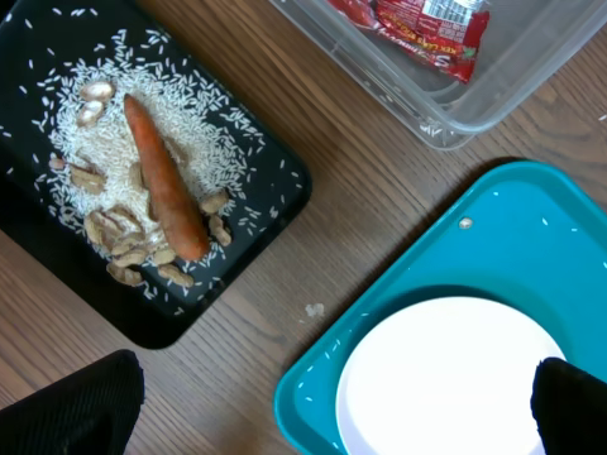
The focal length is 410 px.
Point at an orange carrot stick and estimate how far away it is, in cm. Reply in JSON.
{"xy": [178, 215], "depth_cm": 29.9}
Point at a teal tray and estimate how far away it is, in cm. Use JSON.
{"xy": [544, 258], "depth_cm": 31.8}
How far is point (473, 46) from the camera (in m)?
0.273
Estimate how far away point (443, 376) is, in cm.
33.3
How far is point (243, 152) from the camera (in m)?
0.312
